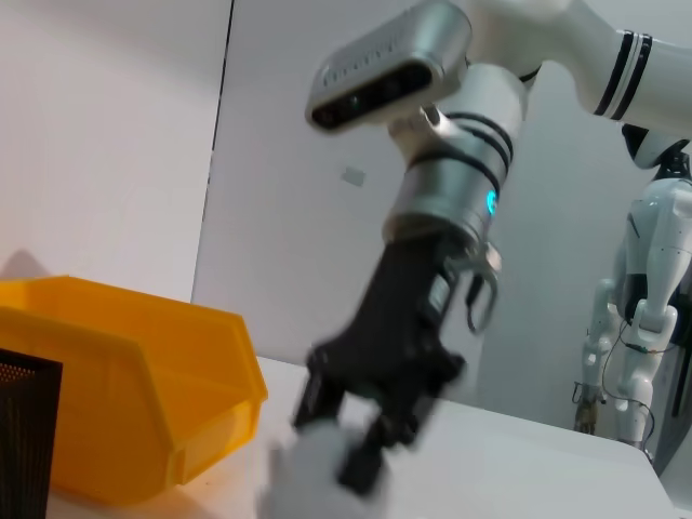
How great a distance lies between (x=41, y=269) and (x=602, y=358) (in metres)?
1.93

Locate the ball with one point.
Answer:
[308,477]

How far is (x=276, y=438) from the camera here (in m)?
0.60

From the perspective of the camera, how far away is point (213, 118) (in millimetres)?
876

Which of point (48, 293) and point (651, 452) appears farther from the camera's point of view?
point (651, 452)

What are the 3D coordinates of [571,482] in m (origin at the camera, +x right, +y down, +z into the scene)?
(0.215, 0.204, 0.615)

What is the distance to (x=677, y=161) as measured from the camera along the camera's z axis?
186.4 cm

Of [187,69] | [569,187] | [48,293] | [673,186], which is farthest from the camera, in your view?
[569,187]

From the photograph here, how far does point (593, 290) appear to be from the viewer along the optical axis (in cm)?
243.5

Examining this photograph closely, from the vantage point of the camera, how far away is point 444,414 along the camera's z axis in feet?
2.47

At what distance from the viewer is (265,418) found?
25.71 inches

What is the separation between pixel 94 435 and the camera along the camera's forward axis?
0.43 meters

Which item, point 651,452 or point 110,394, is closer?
point 110,394

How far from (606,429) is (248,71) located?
1783 millimetres

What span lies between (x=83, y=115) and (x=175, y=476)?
0.37 m

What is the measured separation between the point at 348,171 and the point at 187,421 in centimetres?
42.5

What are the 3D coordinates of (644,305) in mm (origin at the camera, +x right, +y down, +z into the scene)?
(783, 111, 1702)

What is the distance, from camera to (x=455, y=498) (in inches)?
21.31
